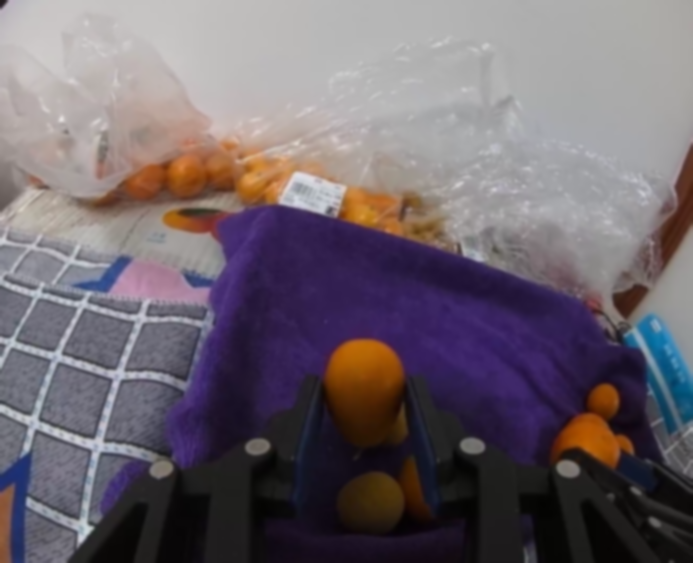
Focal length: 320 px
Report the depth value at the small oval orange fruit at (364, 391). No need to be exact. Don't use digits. ten centimetres
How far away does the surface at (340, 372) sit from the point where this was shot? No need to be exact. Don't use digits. eleven centimetres
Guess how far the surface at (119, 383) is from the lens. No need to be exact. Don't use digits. twelve centimetres
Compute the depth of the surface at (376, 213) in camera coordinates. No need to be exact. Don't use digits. twenty-eight centimetres
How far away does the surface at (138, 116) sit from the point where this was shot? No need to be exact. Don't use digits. sixteen centimetres
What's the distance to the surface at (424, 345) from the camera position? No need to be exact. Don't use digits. twenty-one centimetres
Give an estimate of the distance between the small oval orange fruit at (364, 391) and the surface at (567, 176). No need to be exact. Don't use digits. twenty-eight centimetres
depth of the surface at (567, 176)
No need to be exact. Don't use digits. twenty-four centimetres
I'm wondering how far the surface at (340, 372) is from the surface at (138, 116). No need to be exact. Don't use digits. twenty centimetres
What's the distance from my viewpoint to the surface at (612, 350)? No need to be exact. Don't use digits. twenty-two centimetres
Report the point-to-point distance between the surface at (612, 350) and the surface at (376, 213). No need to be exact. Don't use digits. twenty-six centimetres
